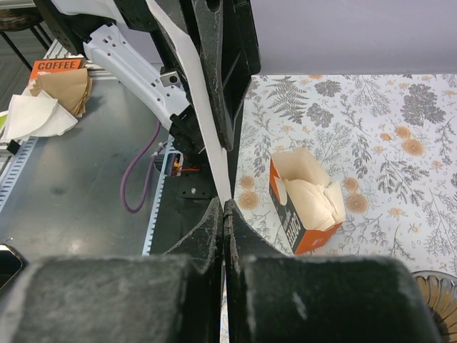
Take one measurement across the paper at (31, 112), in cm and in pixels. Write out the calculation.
Real span ≈ 9.3 cm
Opposite edges: (28, 135), (33, 97)
Apparent span = √((33 - 28)² + (135 - 97)²) = 38 px
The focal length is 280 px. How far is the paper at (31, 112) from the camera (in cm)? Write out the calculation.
Depth = focal length × real span / apparent span = 280 × 9.3 / 38 = 68.5 cm
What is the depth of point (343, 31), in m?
0.658
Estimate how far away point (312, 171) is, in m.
0.450
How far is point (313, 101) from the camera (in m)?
0.656
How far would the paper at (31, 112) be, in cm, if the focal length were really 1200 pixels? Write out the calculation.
Depth = focal length × real span / apparent span = 1200 × 9.3 / 38 = 293.7 cm
